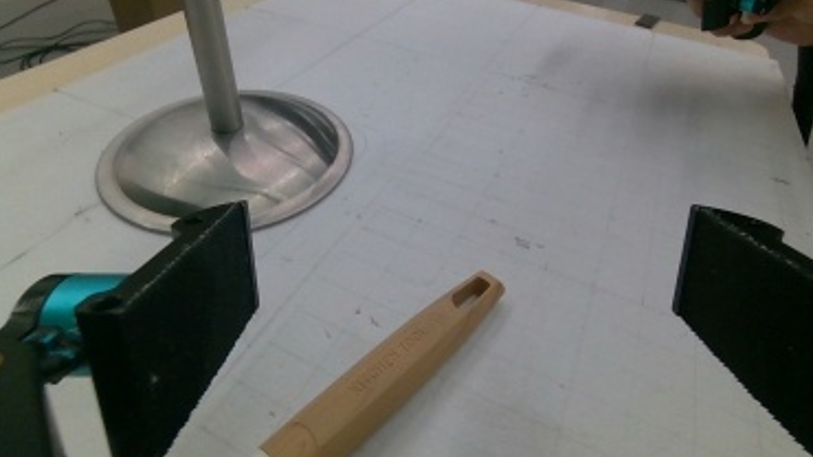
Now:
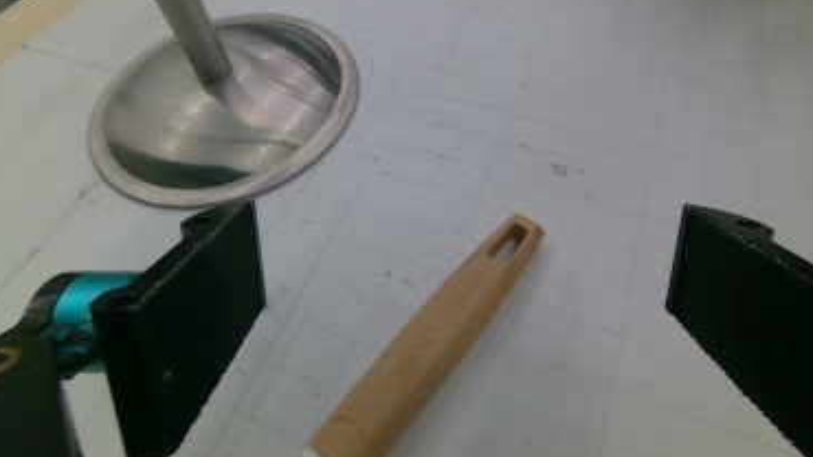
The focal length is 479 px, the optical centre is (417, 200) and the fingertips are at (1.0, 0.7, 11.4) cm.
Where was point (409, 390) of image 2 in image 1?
[366, 405]
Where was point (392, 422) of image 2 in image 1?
[345, 434]
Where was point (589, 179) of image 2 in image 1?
[548, 253]
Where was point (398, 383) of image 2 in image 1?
[356, 397]
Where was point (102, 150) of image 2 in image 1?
[108, 178]
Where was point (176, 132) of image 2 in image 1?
[182, 169]
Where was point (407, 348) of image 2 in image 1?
[368, 368]
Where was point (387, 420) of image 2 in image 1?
[341, 431]
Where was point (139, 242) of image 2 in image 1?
[126, 259]
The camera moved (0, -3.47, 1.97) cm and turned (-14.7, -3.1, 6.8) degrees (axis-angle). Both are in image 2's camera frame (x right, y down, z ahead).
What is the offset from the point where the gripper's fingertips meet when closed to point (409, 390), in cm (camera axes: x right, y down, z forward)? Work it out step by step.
Match in image 1: (366, 405)
Lens distortion: small
Corrected for the turn = (366, 405) rotated by (14.7, 3.1, -6.8) degrees = (411, 274)
Parallax in y = 274 - 390 = -116 px
Pixels from centre = 274 - 200 = 74 px
Depth = (focal length · move down - pixels from centre · move ahead) / parallax = (479 · (-3.47) - 74 · 1.97) / (-116) = (-1662.13 - 145.78) / (-116) = -1807.91 / (-116) = 15.6 cm
Right of the camera = (x - centre x) · depth / focal length = (409 - 417) · 15.6 / 479 = -0.3 cm
Down from the camera = (y - centre y) · depth / focal length = (390 - 200) · 15.6 / 479 = 6.2 cm
Offset = (right, down, depth) - fingertips = (-0.3, 6.2, 15.6) - (1.0, 0.7, 11.4) = (-1.3, 5.5, 4.2) cm
Would the fingertips close on that exact spot? no
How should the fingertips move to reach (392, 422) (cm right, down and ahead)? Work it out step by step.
Match in image 1: (345, 434)
Lens distortion: small
Corrected for the turn = (345, 434) rotated by (14.7, 3.1, -6.8) degrees = (395, 300)
Parallax in y = 300 - 422 = -122 px
Pixels from centre = 300 - 200 = 100 px
Depth = (focal length · move down - pixels from centre · move ahead) / parallax = (479 · (-3.47) - 100 · 1.97) / (-122) = (-1662.13 - 197) / (-122) = -1859.13 / (-122) = 15.2 cm
Right of the camera = (x - centre x) · depth / focal length = (392 - 417) · 15.2 / 479 = -0.8 cm
Down from the camera = (y - centre y) · depth / focal length = (422 - 200) · 15.2 / 479 = 7.0 cm
Offset = (right, down, depth) - fingertips = (-0.8, 7.0, 15.2) - (1.0, 0.7, 11.4) = (-1.8, 6.3, 3.8) cm
Would the fingertips close on that exact spot? no
